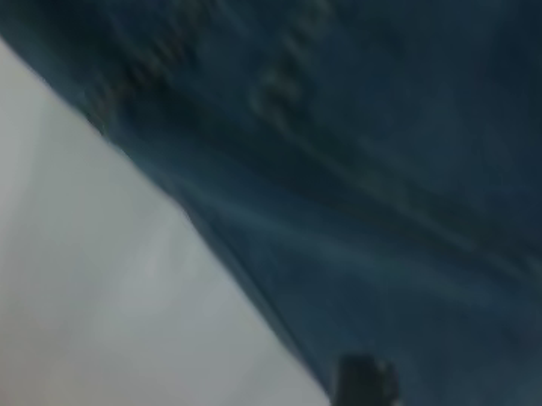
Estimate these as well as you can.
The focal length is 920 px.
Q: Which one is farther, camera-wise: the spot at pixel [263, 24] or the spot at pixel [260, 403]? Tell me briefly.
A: Probably the spot at pixel [260, 403].
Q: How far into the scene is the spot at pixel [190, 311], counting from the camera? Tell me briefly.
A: It's about 367mm away.
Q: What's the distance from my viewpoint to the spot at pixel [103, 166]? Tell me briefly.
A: 390mm.
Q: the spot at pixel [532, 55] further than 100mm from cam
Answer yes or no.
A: Yes.
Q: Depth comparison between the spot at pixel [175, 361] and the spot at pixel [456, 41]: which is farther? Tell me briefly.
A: The spot at pixel [175, 361].
